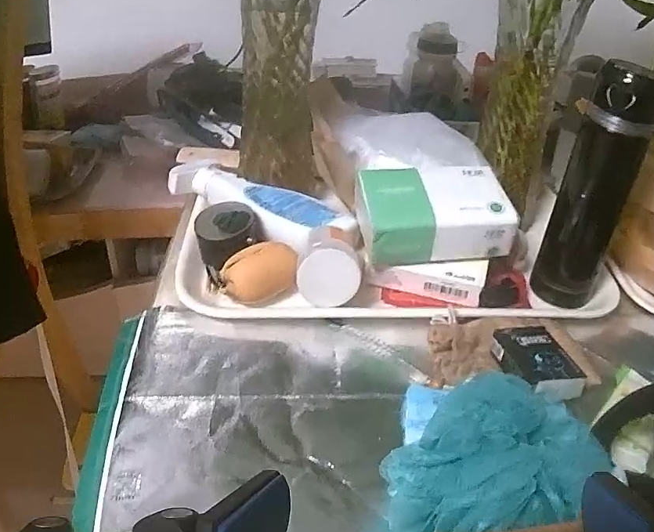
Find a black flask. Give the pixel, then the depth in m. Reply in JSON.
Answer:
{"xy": [597, 186], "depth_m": 0.461}

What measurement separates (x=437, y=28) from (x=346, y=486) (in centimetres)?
78.2

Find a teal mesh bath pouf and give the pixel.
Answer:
[489,460]

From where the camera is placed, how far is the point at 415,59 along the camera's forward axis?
0.917m

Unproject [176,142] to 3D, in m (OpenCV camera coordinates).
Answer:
(-0.212, -0.174, 0.781)

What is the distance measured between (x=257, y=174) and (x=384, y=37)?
0.568 m

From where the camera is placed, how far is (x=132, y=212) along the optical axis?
0.814 meters

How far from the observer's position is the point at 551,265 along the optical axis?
0.522 meters

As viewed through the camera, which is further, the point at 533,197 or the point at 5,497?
the point at 5,497

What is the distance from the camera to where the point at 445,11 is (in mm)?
1011

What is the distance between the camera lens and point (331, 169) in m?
0.547

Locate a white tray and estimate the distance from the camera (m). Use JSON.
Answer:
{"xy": [253, 304], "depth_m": 0.504}

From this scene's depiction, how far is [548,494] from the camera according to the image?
0.262 metres

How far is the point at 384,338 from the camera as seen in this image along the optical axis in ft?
1.589

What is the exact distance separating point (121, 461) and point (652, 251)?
1.699 feet

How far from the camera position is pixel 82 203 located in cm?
82.0

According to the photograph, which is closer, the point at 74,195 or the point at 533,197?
the point at 533,197

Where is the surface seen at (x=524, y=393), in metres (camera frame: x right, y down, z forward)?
(0.112, 0.072, 0.313)

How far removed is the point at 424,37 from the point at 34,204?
669mm

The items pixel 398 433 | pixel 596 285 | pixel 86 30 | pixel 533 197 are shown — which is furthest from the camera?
pixel 86 30
